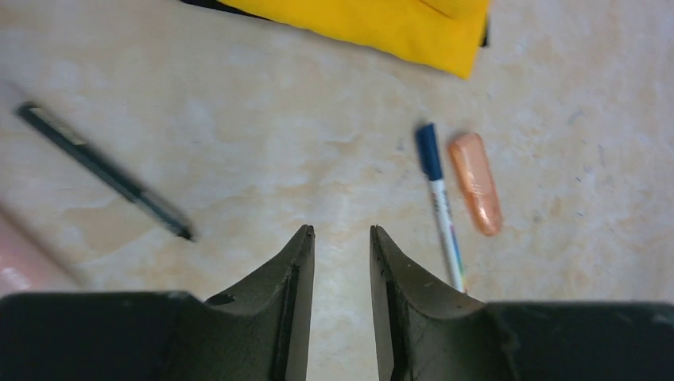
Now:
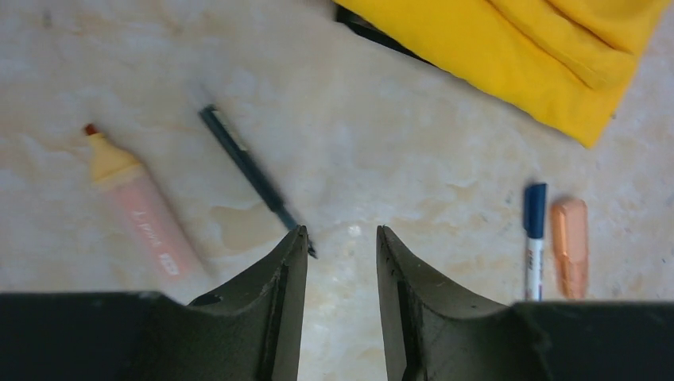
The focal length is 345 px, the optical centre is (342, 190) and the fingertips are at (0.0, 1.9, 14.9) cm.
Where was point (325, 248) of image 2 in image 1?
[205, 230]
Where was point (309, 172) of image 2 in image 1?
[168, 156]
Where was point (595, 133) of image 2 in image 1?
[468, 64]
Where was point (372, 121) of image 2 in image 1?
[226, 91]
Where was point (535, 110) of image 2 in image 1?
[396, 49]
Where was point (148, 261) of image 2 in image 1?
out of view
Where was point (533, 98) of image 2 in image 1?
[390, 36]
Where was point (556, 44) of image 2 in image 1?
out of view
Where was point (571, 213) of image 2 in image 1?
[466, 149]
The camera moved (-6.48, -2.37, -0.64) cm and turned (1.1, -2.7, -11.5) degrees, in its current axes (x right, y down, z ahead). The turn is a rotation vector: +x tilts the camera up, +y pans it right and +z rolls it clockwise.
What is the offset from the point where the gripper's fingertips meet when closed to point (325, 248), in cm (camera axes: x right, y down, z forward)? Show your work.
Match in image 1: (205, 230)
Lens distortion: small
Corrected for the turn = (205, 230) rotated by (-1.1, 2.7, 11.5) degrees = (217, 210)
Parallax in x = 217 − 325 = -108 px
Pixels from centre = 217 − 342 = -125 px
Depth = (focal length × move right − pixels from centre × move ahead) / parallax = (345 × (-6.48) − (-125) × (-0.64)) / (-108) = (-2235.6 − 80) / (-108) = -2315.6 / (-108) = 21.4 cm
Right of the camera = (x − centre x) × depth / focal length = (325 − 342) × 21.4 / 345 = -1.1 cm
Down from the camera = (y − centre y) × depth / focal length = (248 − 190) × 21.4 / 345 = 3.6 cm
From the fingertips = (right, down, depth) − fingertips = (-1.1, 3.6, 21.4) − (0.0, 1.9, 14.9) = (-1.1, 1.7, 6.5) cm
Between the fingers? no
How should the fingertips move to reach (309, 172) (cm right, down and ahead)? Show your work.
Match in image 1: (168, 156)
Lens distortion: small
Corrected for the turn = (168, 156) rotated by (-1.1, 2.7, 11.5) degrees = (198, 132)
Parallax in x = 198 − 309 = -111 px
Pixels from centre = 198 − 342 = -144 px
Depth = (focal length × move right − pixels from centre × move ahead) / parallax = (345 × (-6.48) − (-144) × (-0.64)) / (-111) = (-2235.6 − 92.16) / (-111) = -2327.76 / (-111) = 21.0 cm
Right of the camera = (x − centre x) × depth / focal length = (309 − 342) × 21.0 / 345 = -2.0 cm
Down from the camera = (y − centre y) × depth / focal length = (172 − 190) × 21.0 / 345 = -1.1 cm
From the fingertips = (right, down, depth) − fingertips = (-2.0, -1.1, 21.0) − (0.0, 1.9, 14.9) = (-2.0, -3.0, 6.1) cm
Between the fingers? no
